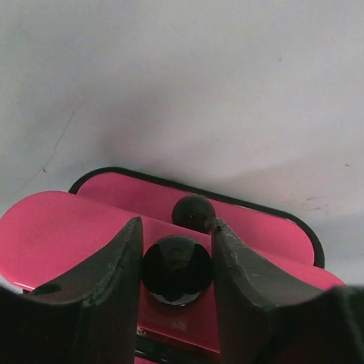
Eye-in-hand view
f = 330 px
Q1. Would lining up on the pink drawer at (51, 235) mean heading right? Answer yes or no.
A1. no

